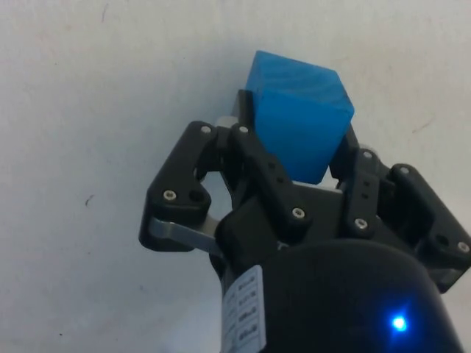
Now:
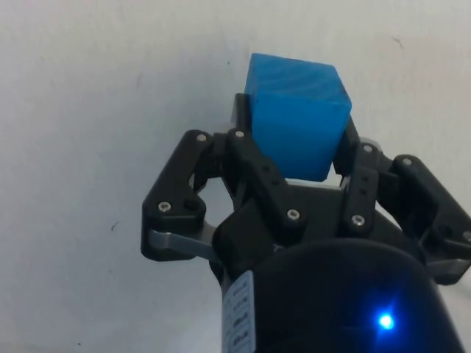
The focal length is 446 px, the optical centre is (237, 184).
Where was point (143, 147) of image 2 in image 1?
[115, 101]
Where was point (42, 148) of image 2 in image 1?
out of view
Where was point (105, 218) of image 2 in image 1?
[77, 190]
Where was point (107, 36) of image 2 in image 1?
out of view
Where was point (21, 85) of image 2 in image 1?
out of view
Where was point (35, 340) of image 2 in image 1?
[11, 331]
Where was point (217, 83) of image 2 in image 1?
[204, 14]
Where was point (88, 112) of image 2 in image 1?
[44, 56]
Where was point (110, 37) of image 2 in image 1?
out of view
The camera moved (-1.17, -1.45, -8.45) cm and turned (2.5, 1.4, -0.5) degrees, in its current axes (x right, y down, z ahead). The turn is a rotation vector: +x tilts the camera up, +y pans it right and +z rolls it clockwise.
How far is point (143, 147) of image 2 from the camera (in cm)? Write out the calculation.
Match in image 1: (115, 101)
Lens distortion: small
Corrected for the turn = (115, 101) rotated by (-2.5, -1.4, 0.5) degrees = (105, 119)
Shift in x = 105 - 143 = -38 px
Pixels from centre = 105 - 237 = -132 px
Depth = (focal length * move right - pixels from centre * move ahead) / shift = (446 * (-1.17) - (-132) * (-8.45)) / (-38) = (-521.82 - 1115.4) / (-38) = -1637.22 / (-38) = 43.1 cm
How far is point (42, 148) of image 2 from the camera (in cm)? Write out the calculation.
Match in image 1: out of view, so can't triangulate
Depth: about 43.8 cm
